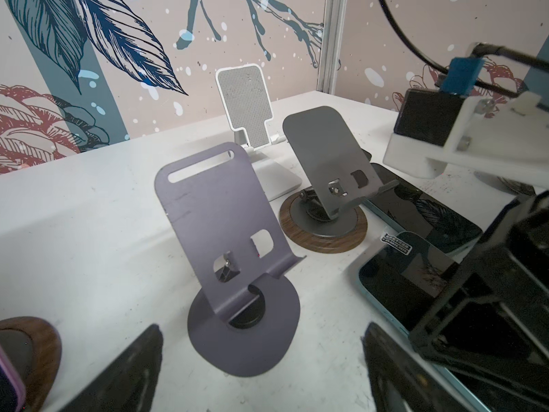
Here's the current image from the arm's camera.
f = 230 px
- the surface at 196,304 depth: 7.2 inches
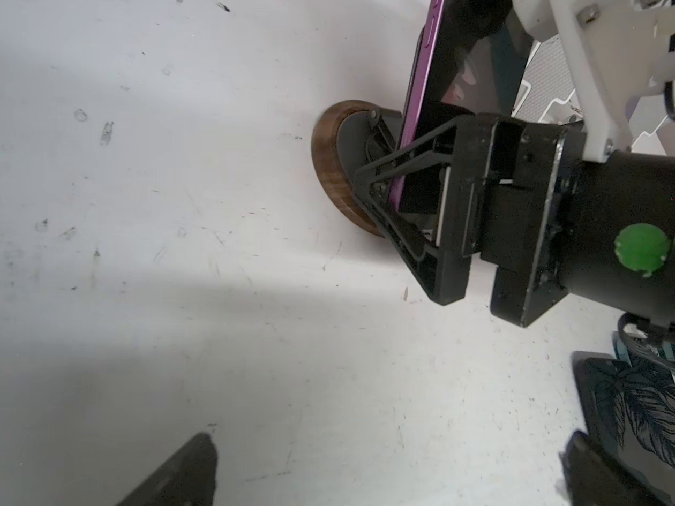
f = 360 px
- the surface at 371,10 depth: 11.8 inches
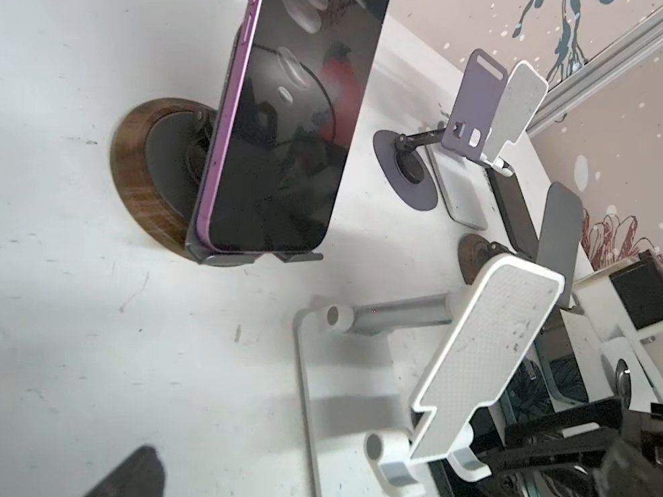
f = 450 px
- the surface at 59,471 depth: 6.3 inches
